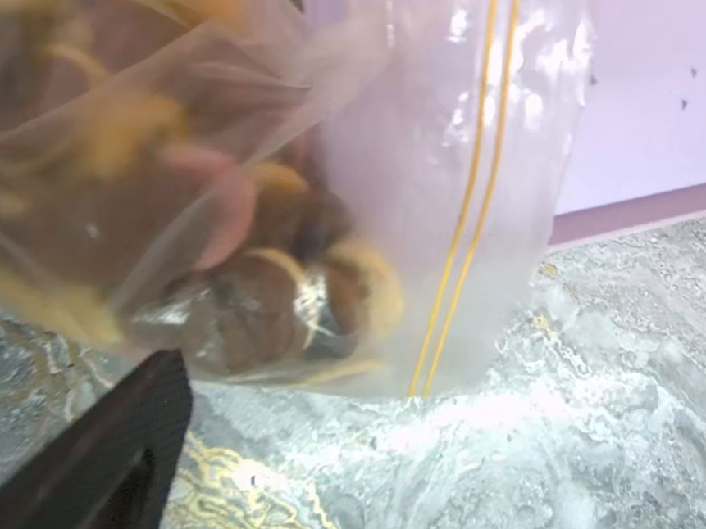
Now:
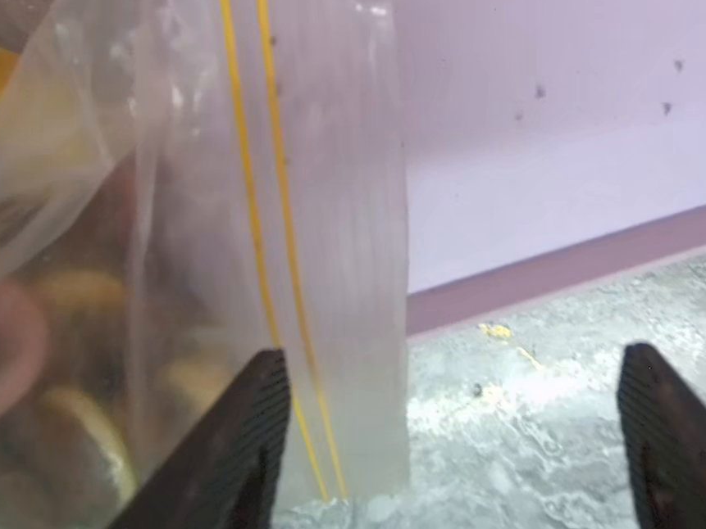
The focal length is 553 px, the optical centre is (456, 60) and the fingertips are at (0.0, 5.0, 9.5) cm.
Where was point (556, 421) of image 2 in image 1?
[587, 348]
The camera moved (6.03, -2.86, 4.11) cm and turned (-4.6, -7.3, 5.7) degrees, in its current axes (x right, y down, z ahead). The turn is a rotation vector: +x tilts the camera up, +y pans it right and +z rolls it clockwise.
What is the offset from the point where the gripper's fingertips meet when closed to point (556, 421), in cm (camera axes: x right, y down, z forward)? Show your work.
In image 1: (587, 348)
Lens distortion: small
Corrected for the turn = (587, 348) rotated by (4.6, 7.3, -5.7) degrees = (684, 287)
Shift in y = 287 - 421 = -134 px
Pixels from centre = 287 - 60 = 227 px
Depth = (focal length * move down - pixels from centre * move ahead) / shift = (553 * (-2.86) - 227 * 4.11) / (-134) = (-1581.58 - 932.97) / (-134) = -2514.55 / (-134) = 18.8 cm
Right of the camera ~ 3.4 cm
Down from the camera ~ 11.6 cm
Offset = (right, down, depth) - fingertips = (3.4, 11.6, 18.8) - (0.0, 5.0, 9.5) = (3.4, 6.6, 9.3) cm
Would the fingertips close on that exact spot? no
